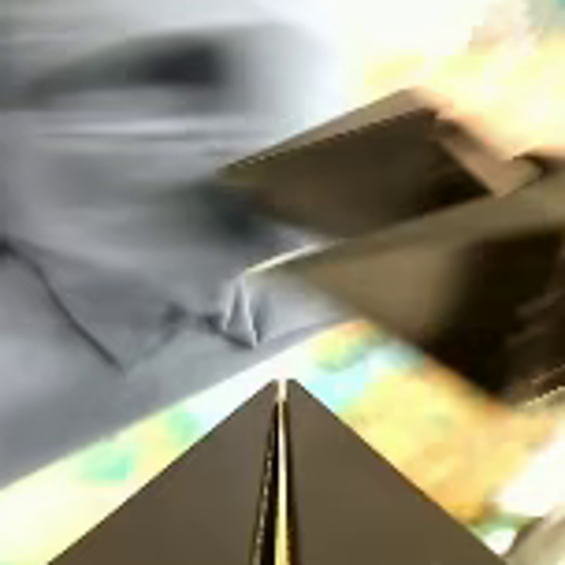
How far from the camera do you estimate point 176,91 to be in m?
0.472

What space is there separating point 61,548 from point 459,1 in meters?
0.439

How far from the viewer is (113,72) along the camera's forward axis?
449 mm

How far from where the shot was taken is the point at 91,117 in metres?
0.441

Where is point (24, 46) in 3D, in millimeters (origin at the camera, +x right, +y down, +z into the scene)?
(-122, -111, 419)

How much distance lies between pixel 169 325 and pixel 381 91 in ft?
0.701

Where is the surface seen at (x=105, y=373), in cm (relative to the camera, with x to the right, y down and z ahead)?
(-8.8, 4.5, 44.3)

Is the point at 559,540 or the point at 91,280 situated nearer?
the point at 91,280

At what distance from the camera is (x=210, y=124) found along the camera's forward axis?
0.485 m

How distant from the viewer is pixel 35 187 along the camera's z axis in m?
0.423

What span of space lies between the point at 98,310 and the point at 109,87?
0.112 m

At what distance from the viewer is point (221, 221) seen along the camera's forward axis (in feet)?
1.609

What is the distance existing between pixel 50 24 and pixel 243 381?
0.213 metres

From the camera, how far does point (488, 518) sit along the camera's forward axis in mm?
636

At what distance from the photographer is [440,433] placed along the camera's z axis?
23.85 inches

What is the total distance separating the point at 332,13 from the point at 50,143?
0.682 feet

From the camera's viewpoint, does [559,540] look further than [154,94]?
Yes

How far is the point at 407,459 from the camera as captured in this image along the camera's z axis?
1.918 ft

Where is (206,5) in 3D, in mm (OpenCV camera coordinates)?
(-41, -151, 485)

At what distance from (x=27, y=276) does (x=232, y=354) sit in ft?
0.414
